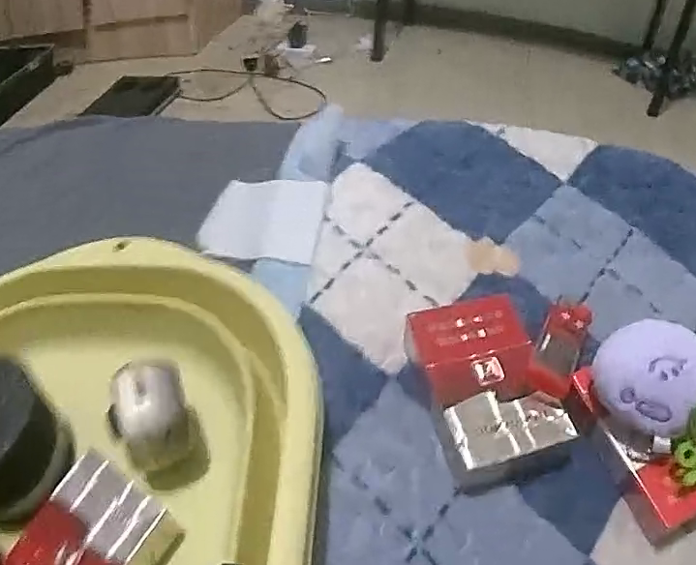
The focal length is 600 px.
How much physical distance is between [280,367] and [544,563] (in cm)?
14.5

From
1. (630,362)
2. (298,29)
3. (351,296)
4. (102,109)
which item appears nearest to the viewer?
(630,362)

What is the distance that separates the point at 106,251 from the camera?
0.326m

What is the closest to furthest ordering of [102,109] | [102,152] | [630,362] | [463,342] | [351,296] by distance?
[630,362] < [463,342] < [351,296] < [102,152] < [102,109]

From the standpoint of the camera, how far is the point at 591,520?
237 mm

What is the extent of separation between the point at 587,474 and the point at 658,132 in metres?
1.563

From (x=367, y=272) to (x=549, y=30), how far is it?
1.916 m

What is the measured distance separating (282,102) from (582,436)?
4.569 ft

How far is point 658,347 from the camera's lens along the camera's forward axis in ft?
0.774

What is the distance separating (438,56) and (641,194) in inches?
59.26

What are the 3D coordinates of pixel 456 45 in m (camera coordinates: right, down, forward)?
(0.307, -0.782, 1.832)

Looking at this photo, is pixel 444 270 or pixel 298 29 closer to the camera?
pixel 444 270

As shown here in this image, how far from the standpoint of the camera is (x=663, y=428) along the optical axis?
221mm

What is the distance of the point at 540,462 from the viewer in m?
0.251

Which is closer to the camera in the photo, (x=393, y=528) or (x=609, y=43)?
(x=393, y=528)

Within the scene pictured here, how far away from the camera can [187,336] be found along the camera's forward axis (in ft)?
0.974

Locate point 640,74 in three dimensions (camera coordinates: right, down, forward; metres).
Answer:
(0.892, -0.725, 1.709)

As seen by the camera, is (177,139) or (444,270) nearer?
(444,270)

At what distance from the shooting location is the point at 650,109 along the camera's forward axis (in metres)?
1.573

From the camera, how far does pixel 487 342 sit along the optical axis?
0.280 m

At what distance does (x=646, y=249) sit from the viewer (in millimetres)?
355

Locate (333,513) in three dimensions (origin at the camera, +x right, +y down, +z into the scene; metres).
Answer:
(-0.009, 0.099, 0.248)

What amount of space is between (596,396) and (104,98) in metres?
1.576
